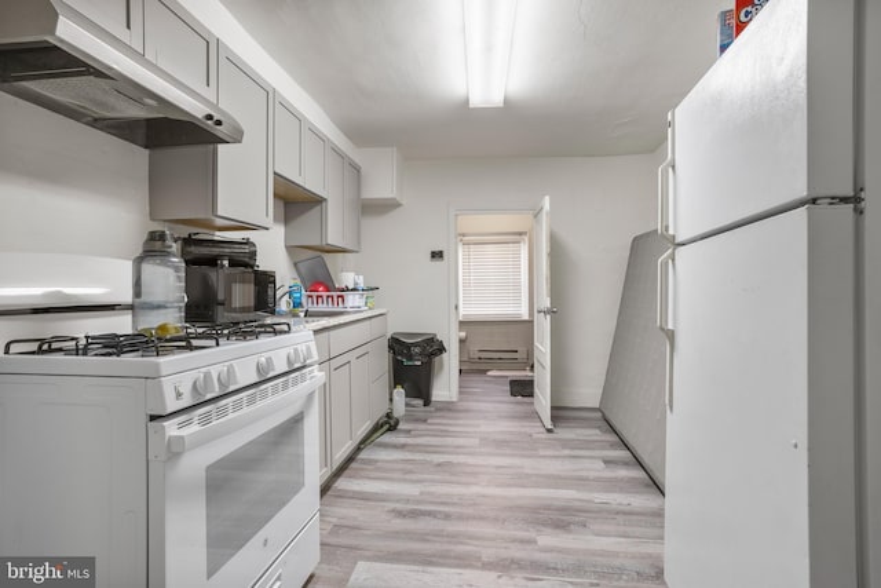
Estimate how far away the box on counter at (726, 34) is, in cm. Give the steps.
Opposite edges: (722, 10), (722, 54)
Physical span: about 13.1 cm
Apparent span = 54 - 10 = 44 px
Focal length: about 430 px
Depth = focal length * physical span / apparent span = 430 * 13.1 / 44 = 128.0 cm
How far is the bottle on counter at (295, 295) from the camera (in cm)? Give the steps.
Opposite edges: (295, 278), (295, 312)
Physical span: about 22.1 cm
Apparent span = 312 - 278 = 34 px
Depth = focal length * physical span / apparent span = 430 * 22.1 / 34 = 279.5 cm
